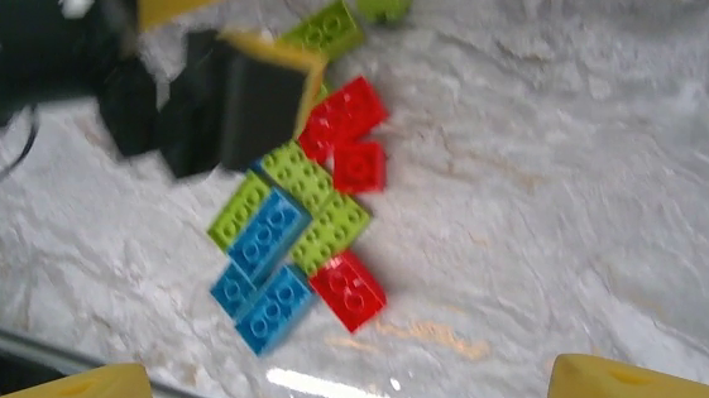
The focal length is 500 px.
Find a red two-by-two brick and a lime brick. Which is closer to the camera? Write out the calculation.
Red two-by-two brick: pixel (344, 282), depth ≈ 33.0 cm
Lime brick: pixel (248, 197), depth ≈ 38.5 cm
Depths: 33.0 < 38.5
Closer to the camera: red two-by-two brick
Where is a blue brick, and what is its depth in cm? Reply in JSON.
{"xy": [287, 296], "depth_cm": 35.3}
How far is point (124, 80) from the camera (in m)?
0.188
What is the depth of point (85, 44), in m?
0.189
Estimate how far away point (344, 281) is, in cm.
32.9
